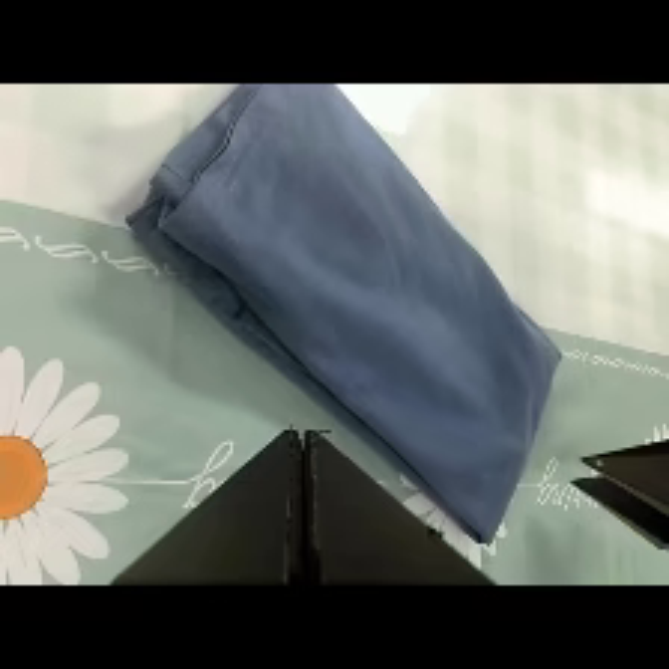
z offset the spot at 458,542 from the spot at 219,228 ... 114mm
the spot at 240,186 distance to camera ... 404mm
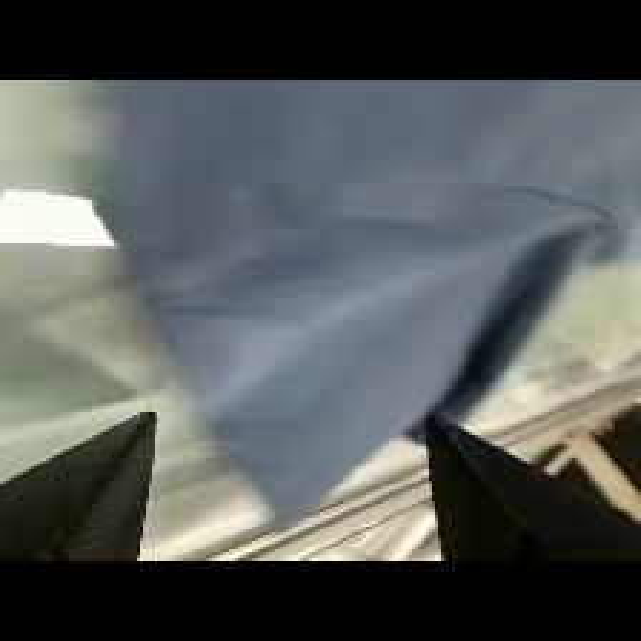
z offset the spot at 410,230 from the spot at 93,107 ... 85mm
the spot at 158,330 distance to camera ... 167mm
